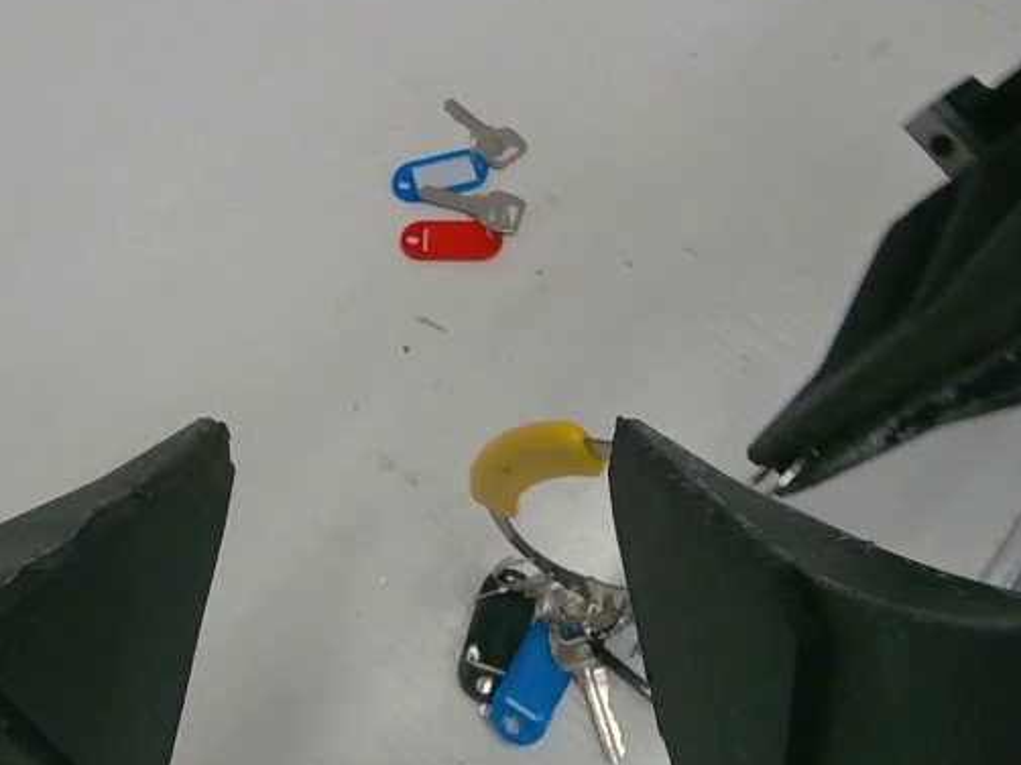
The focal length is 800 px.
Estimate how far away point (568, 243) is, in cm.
38.0
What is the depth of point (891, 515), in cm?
31.6
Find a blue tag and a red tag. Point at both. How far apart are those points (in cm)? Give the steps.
Blue tag: pixel (531, 690), depth ≈ 28.5 cm
Red tag: pixel (428, 239), depth ≈ 38.1 cm
Offset in the image plane ≈ 17.7 cm
Depth offset = 38.1 − 28.5 = 9.6 cm
Total distance = √(offset in the image plane² + depth offset²) = √(17.7² + 9.6²) = 20.1 cm
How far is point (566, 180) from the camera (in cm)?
39.6
